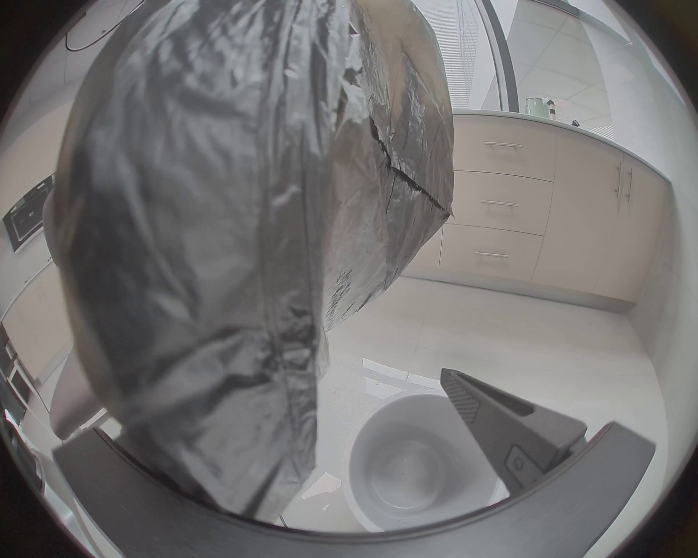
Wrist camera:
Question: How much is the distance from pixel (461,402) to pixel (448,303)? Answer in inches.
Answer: 32.9 in

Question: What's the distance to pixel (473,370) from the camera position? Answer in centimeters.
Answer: 50.3 cm

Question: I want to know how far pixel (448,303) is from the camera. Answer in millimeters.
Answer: 801 mm

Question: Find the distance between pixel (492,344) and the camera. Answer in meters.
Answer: 0.567 m

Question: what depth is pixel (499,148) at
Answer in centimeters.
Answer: 48.8 cm

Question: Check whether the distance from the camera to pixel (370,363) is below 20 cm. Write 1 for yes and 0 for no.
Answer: 0

